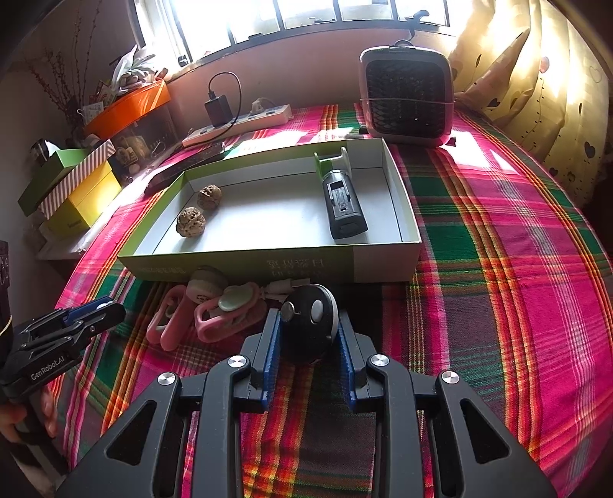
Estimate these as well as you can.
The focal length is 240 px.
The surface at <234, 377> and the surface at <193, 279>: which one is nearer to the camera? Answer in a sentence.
Between the surface at <234, 377> and the surface at <193, 279>, the one more in the foreground is the surface at <234, 377>.
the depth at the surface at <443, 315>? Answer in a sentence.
The surface at <443, 315> has a depth from the camera of 4.7 in.
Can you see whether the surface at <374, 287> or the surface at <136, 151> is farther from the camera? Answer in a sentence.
In terms of distance to the camera, between the surface at <374, 287> and the surface at <136, 151> the larger belongs to the surface at <136, 151>.
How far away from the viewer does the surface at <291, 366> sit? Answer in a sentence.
The distance between the lens and the surface at <291, 366> is 4.7 in.
